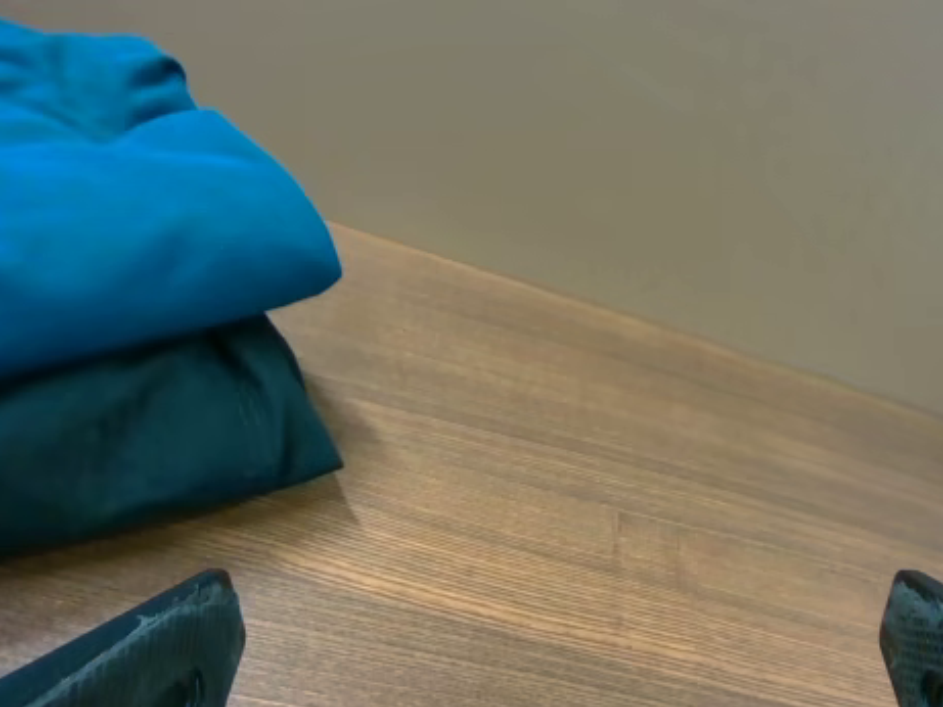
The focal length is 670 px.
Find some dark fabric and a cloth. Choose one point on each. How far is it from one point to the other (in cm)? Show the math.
Dark fabric: at (164, 430), depth ~ 25.1 cm
Cloth: at (119, 231), depth ~ 24.9 cm
Offset across the image ~ 7.7 cm
Depth offset = 25.1 - 24.9 = 0.2 cm
Straight-line distance = sqrt(offset across the image**2 + depth offset**2) = sqrt(7.7**2 + 0.2**2) = 7.7 cm
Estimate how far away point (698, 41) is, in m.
0.499
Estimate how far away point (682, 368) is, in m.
0.572
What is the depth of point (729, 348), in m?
0.639
